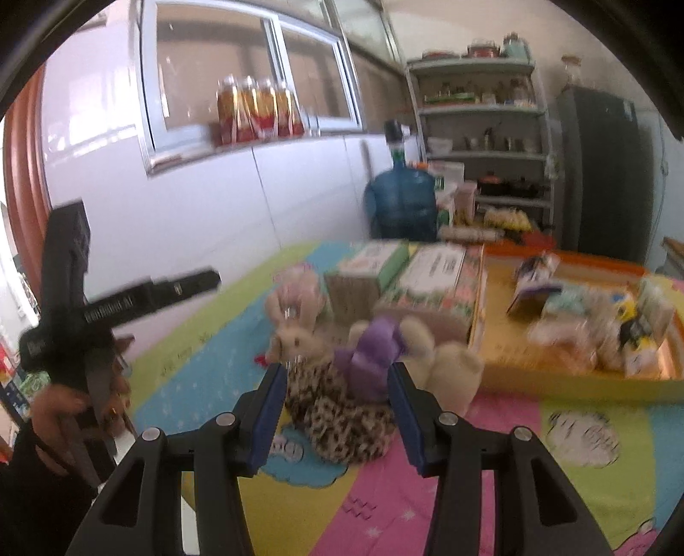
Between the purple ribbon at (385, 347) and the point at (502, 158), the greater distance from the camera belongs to the point at (502, 158).
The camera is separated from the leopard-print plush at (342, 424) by 7 inches.
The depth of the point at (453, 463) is 2 inches.
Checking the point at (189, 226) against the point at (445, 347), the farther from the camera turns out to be the point at (189, 226).
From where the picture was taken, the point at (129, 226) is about 12 inches away.
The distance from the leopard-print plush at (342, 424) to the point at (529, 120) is 94 inches.
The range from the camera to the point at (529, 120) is 50 inches.
